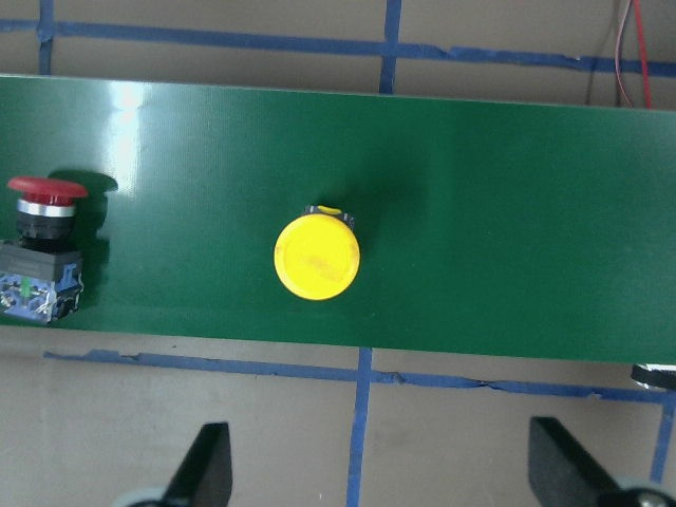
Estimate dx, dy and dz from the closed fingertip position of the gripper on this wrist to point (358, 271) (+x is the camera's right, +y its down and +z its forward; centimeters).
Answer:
(-0.1, -4.7, 13.3)

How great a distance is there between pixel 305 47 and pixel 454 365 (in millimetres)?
258

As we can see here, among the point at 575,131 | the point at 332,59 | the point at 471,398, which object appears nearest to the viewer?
the point at 575,131

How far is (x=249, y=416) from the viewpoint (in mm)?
386

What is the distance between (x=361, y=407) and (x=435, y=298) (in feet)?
0.445

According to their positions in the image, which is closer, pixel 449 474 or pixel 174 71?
pixel 174 71

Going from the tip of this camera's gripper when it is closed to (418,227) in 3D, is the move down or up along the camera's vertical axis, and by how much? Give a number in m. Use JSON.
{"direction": "up", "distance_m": 0.073}

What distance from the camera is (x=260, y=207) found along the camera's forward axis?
0.290 meters

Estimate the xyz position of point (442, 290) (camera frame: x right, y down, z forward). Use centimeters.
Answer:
(6.1, 2.2, 29.3)

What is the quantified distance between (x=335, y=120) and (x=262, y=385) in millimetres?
213

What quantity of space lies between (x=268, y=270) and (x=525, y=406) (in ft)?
0.762

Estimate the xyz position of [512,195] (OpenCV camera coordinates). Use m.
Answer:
(0.100, -0.033, 0.285)

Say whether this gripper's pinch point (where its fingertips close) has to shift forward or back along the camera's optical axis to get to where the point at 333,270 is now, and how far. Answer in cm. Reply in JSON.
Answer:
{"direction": "forward", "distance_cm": 8.3}

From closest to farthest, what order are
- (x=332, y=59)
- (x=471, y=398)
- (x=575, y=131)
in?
(x=575, y=131), (x=332, y=59), (x=471, y=398)

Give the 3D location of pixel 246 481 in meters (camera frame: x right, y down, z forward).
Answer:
(-0.075, 0.183, 0.395)

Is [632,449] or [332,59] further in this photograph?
[632,449]

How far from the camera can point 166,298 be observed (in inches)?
11.70

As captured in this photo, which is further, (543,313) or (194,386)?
(194,386)

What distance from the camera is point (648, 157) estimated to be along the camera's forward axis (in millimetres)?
280

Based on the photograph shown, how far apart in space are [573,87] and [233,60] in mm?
237

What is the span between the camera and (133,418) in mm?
388

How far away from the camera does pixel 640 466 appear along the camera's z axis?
387 mm

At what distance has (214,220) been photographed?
11.46 inches

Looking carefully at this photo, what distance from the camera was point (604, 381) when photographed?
0.377m

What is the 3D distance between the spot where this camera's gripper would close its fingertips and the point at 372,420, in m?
0.237

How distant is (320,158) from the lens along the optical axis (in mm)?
285

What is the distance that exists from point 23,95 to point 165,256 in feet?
0.400
